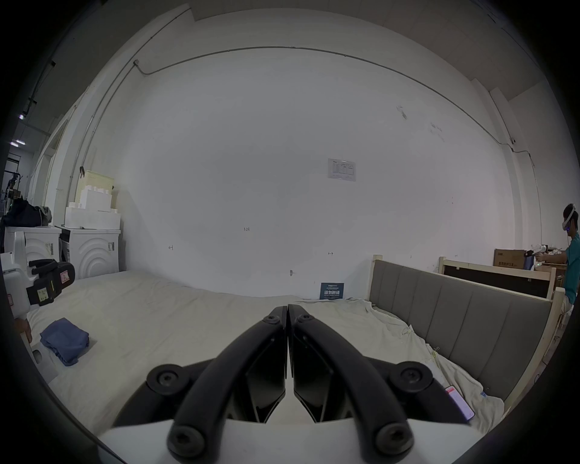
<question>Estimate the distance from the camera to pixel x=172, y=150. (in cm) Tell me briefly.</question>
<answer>119.7 cm, roughly.</answer>
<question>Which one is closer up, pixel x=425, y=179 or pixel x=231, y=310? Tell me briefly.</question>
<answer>pixel x=231, y=310</answer>
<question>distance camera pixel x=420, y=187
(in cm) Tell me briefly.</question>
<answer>Somewhere near 123.9 cm.</answer>
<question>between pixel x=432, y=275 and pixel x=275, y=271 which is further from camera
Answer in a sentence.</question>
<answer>Pixel x=275, y=271 is the more distant one.</answer>
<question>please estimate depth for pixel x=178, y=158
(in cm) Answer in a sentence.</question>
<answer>It's roughly 119.7 cm from the lens.</answer>
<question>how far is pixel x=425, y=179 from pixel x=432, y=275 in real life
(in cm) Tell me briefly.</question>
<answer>Straight line: 117.0 cm.</answer>
